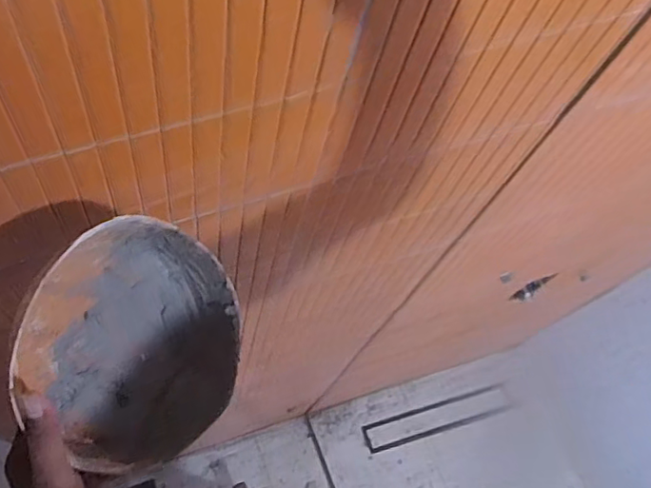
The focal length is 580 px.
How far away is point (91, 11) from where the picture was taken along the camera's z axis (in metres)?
0.31

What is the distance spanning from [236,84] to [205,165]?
9.4 cm

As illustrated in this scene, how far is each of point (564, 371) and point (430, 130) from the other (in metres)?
2.07

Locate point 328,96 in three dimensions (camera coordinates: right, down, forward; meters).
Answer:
(-0.001, -0.120, 0.489)

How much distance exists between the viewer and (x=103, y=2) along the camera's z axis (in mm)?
313

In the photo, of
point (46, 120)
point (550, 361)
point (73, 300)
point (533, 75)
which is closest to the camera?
point (46, 120)

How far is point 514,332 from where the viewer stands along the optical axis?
2211 mm

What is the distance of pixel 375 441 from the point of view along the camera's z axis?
8.754ft

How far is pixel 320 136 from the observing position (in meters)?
0.54

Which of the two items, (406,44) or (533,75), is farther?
(533,75)

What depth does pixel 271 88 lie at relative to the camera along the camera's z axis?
0.45 meters

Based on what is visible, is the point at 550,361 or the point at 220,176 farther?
the point at 550,361

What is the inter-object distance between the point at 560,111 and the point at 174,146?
1.496ft

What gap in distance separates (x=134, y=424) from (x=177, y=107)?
25.5cm

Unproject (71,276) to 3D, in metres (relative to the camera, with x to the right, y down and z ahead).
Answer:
(-0.189, 0.024, 0.409)

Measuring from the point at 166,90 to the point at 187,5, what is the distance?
70 millimetres

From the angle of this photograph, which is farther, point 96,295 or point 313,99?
point 313,99

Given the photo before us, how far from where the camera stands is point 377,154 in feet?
2.07

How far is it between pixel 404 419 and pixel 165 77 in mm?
2557

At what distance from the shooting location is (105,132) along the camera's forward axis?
16.04 inches

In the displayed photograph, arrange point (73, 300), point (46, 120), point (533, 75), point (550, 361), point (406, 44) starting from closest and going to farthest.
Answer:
point (46, 120) < point (73, 300) < point (406, 44) < point (533, 75) < point (550, 361)

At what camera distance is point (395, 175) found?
705 mm

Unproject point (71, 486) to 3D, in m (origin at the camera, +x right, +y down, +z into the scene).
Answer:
(-0.164, 0.158, 0.351)
